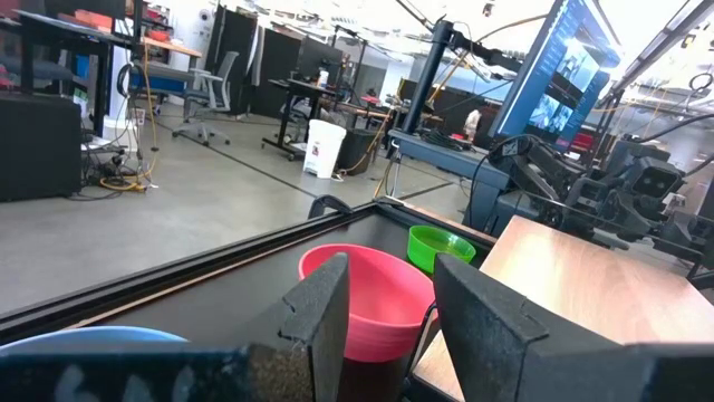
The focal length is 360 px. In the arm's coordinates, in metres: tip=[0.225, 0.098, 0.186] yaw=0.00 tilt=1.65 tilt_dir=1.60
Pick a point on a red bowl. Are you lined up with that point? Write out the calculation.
Red bowl: pixel (391, 288)
Spot straight below the gripper: below the picture
Offset right in the picture ≈ 0.067 m
Offset up in the picture ≈ 0.285 m
Picture right, in the arm's axes = (cos(yaw), sin(yaw)) = (cos(0.00), sin(0.00)) = (1.000, 0.000)
Picture up, in the arm's axes = (-sin(yaw), cos(yaw)) = (0.000, 1.000)
Move = offset right · picture right + offset up · picture up = 0.067 · (1.000, 0.000) + 0.285 · (0.000, 1.000) = (0.067, 0.285) m
Target = tip + move = (0.225, 0.098) + (0.067, 0.285) = (0.292, 0.383) m
Length of the move = √(0.067² + 0.285²) = 0.293 m
Lined up (within 0.02 m)? 0.293 ≥ 0.02, so no
